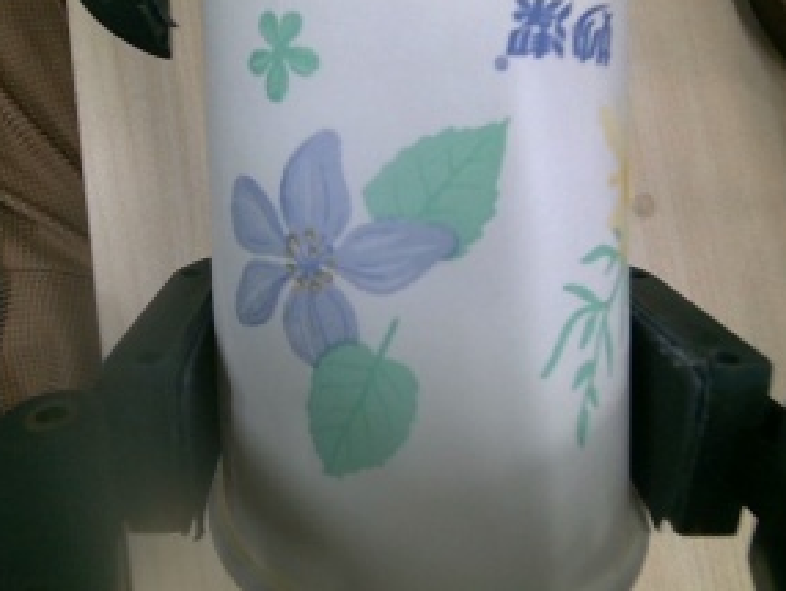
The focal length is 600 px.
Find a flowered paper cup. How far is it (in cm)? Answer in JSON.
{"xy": [416, 50], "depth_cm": 5.0}
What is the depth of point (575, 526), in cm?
5.7
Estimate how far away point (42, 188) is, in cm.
25.0
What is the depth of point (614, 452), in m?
0.061
